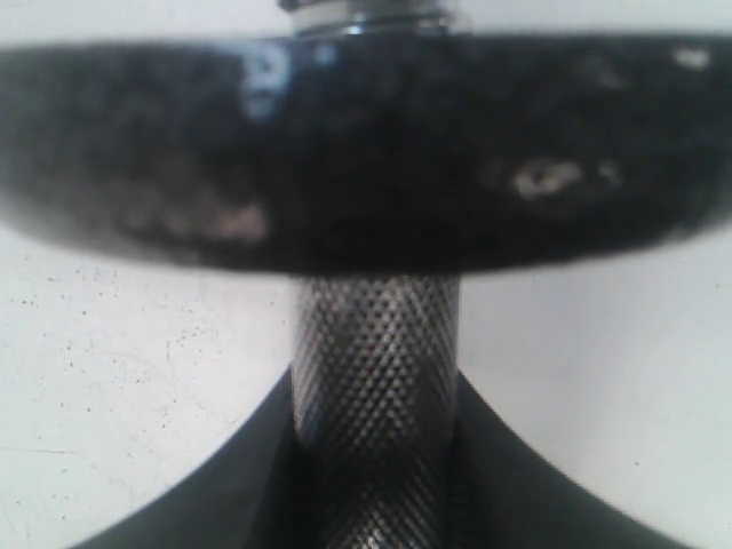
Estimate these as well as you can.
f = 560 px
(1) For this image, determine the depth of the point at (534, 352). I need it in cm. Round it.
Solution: 15
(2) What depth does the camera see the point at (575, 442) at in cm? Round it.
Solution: 15
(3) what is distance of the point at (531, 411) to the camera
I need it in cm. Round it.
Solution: 15
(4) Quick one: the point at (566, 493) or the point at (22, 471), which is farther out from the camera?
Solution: point at (22, 471)
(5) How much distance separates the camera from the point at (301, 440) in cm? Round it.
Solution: 9
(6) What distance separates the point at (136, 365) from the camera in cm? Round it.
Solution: 16
